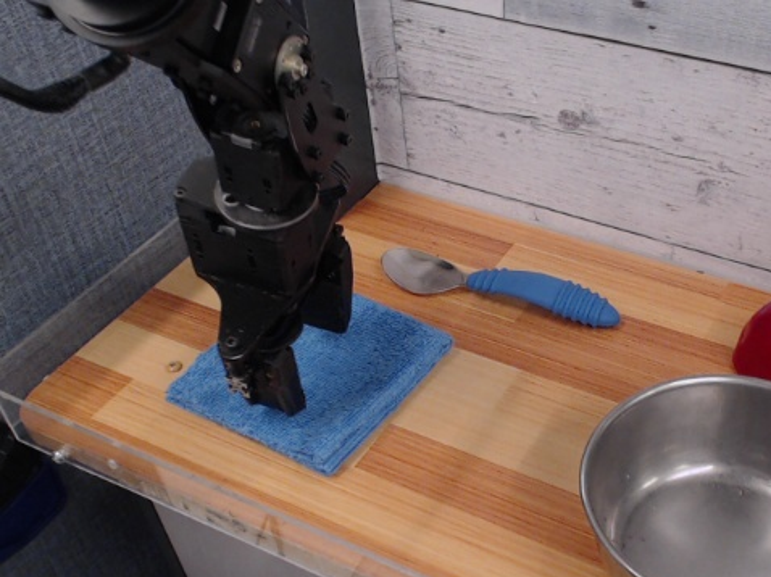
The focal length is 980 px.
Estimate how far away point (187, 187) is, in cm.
39.0
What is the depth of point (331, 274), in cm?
45.7
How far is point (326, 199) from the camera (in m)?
0.45
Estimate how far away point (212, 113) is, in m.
0.37
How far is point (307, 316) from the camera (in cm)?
49.1
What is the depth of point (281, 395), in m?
0.43
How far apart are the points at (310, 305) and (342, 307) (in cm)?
1.8
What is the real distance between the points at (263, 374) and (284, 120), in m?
0.12
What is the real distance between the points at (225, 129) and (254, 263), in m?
0.06
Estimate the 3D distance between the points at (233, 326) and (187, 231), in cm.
4.3
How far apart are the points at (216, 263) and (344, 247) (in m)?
0.07
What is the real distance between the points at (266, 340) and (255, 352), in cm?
0.8
